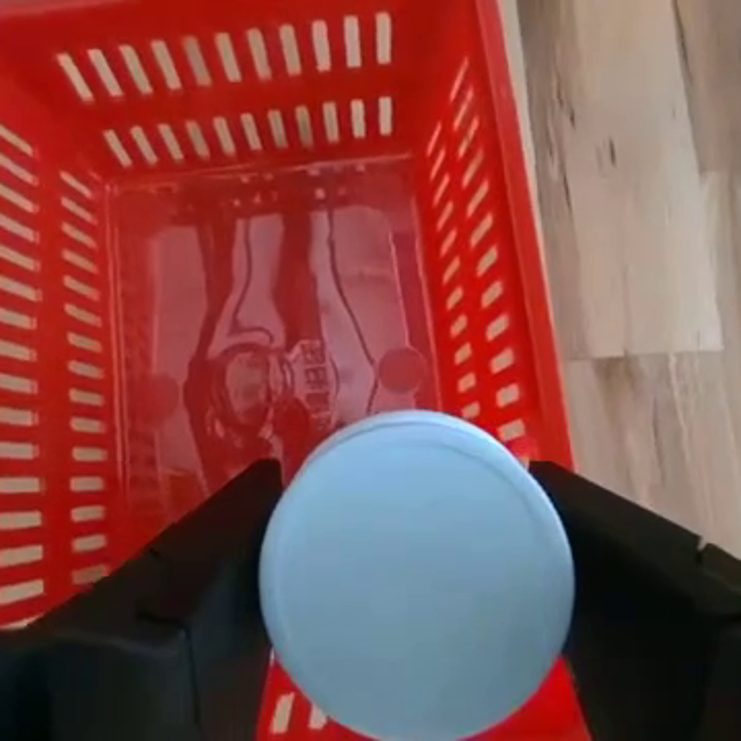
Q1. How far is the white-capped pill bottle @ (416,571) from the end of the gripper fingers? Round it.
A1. 3 centimeters

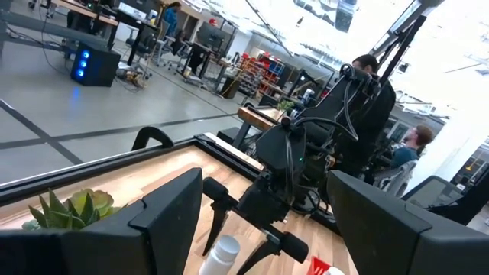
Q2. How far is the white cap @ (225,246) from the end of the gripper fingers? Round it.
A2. 28 centimeters

